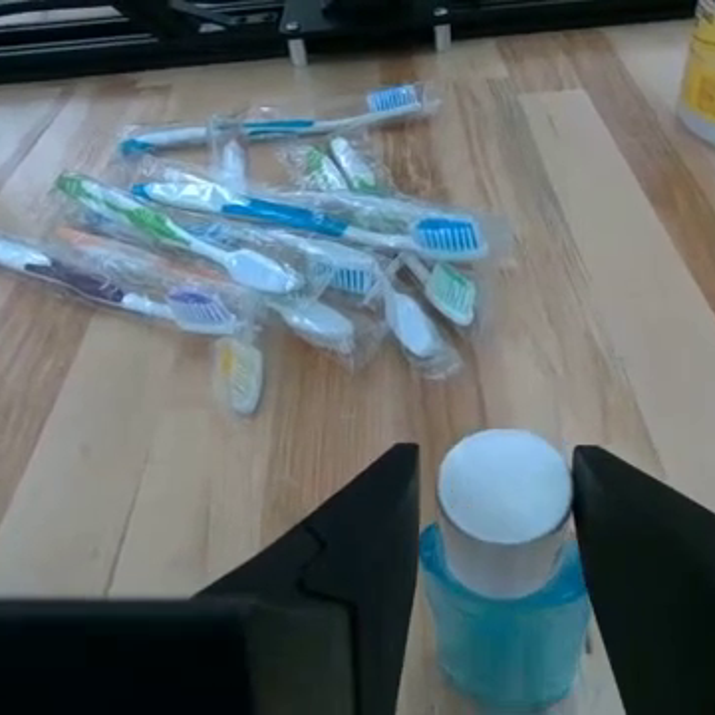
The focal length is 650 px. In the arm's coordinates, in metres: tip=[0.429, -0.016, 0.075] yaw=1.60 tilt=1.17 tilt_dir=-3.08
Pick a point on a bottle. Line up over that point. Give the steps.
Bottle: pixel (501, 521)
Going straight down, the gripper lands at: (497, 471)
Offset right in the image ≈ 0.000 m
Offset up in the image ≈ -0.008 m
Image right, in the arm's axes = (cos(yaw), sin(yaw)) = (cos(1.60), sin(1.60)) = (-0.029, 1.000)
Image up, in the arm's axes = (-sin(yaw), cos(yaw)) = (-1.000, -0.029)
Move = offset right × image right + offset up × image up = 0.000 × (-0.029, 1.000) + (-0.008) × (-1.000, -0.029) = (0.008, 0.000) m
New position = tip + move = (0.429, -0.016) + (0.008, 0.000) = (0.437, -0.016) m
Length of the move = √(0.008² + 0.000²) = 0.008 m
Already lined up (within 0.02 m)? 0.008 < 0.02, so yes
